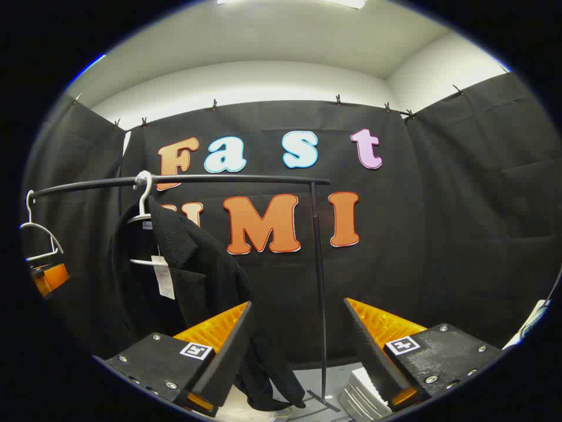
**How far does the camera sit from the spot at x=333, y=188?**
about 988 millimetres

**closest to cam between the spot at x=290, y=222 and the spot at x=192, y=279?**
the spot at x=192, y=279

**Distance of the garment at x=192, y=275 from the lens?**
about 197 millimetres

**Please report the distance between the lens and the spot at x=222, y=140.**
about 1029 millimetres

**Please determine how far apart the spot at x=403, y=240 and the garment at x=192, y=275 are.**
about 1141 millimetres

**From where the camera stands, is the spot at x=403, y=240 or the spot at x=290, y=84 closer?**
the spot at x=403, y=240

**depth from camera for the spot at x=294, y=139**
about 1017 millimetres

